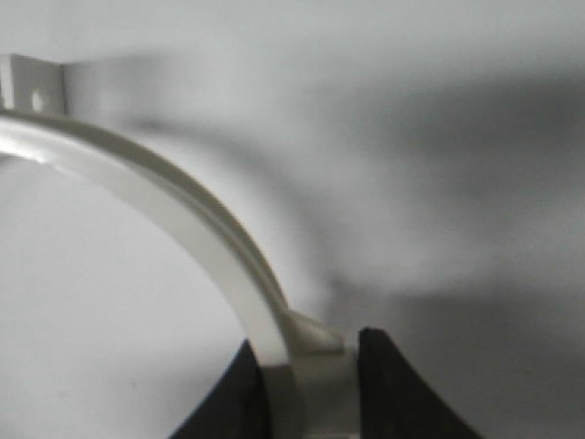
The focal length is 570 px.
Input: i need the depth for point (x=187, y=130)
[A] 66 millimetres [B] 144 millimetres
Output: B
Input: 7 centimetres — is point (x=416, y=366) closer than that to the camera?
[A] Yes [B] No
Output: B
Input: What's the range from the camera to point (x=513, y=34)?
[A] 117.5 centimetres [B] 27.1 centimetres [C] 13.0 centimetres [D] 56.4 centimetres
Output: C
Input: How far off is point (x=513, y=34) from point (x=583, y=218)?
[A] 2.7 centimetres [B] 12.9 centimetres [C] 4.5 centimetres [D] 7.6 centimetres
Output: C
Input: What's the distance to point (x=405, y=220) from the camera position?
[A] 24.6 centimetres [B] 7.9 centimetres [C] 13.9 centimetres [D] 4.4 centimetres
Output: C
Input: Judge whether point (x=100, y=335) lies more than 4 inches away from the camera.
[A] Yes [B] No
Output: A
